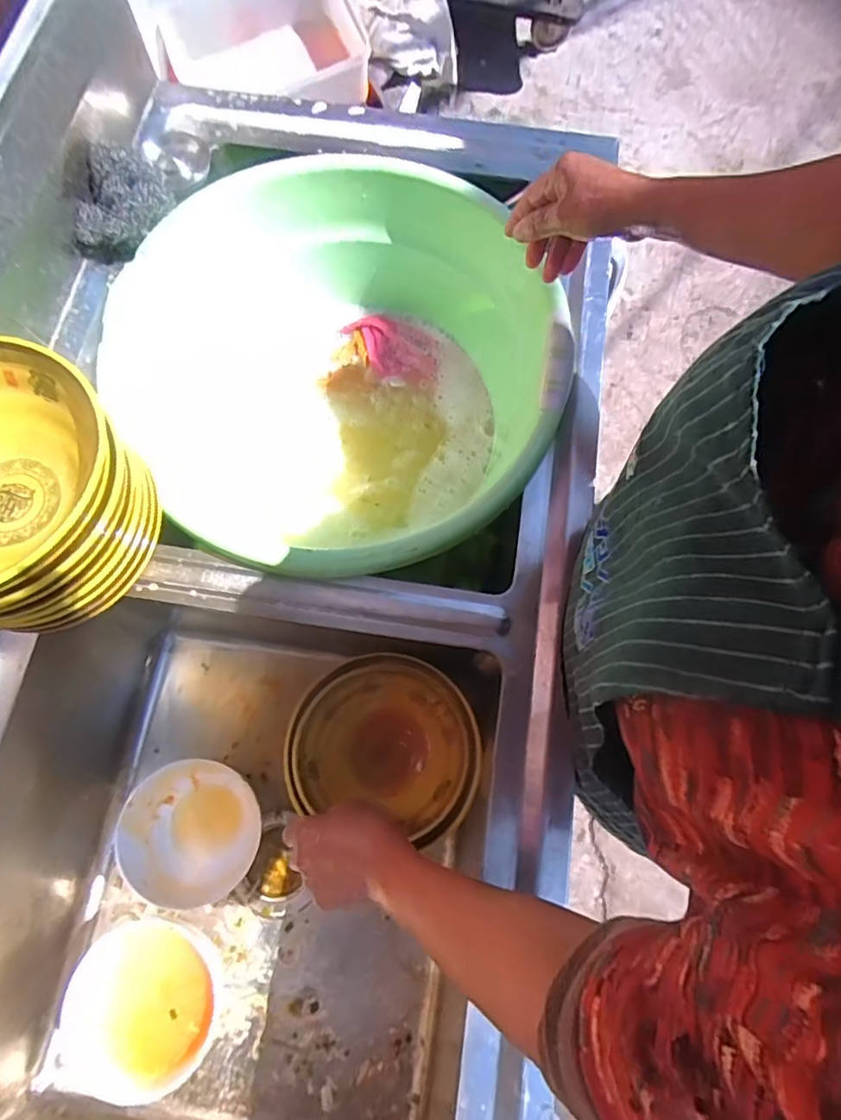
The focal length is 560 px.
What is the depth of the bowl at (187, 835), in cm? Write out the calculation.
Edge pixels: (187, 759), (187, 909)
Physical size ≈ 17.2 cm
Size in pixels = 909 - 759 = 150 px
Distance = focal length × physical size / size in pixels = 560 × 17.2 / 150 = 64.2 cm
